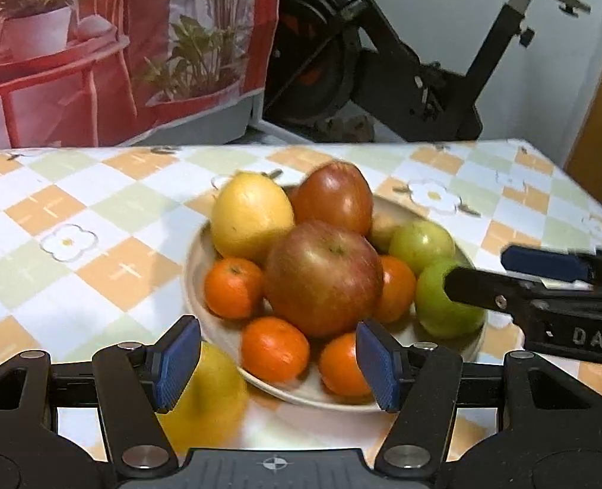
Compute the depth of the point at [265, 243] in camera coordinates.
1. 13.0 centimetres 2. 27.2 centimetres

2

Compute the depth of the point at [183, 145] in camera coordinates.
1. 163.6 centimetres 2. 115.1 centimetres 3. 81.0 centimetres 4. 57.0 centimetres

2

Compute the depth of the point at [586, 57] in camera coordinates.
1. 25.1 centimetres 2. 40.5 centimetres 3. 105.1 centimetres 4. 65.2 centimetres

3

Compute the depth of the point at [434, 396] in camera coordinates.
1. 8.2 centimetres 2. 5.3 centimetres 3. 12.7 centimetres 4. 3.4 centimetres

1

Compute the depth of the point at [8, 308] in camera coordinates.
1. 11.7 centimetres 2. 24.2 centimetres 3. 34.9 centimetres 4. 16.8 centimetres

2

